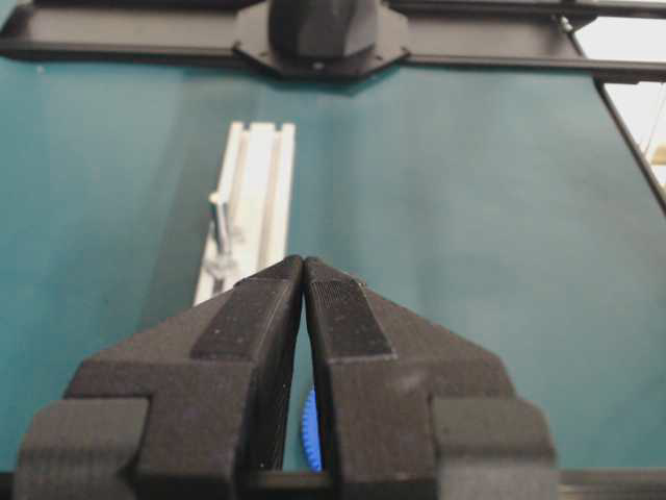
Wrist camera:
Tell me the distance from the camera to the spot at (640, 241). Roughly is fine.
Roughly 56 centimetres.
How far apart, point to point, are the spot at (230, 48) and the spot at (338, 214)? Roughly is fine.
Roughly 33 centimetres.
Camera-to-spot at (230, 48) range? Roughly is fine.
Roughly 80 centimetres.
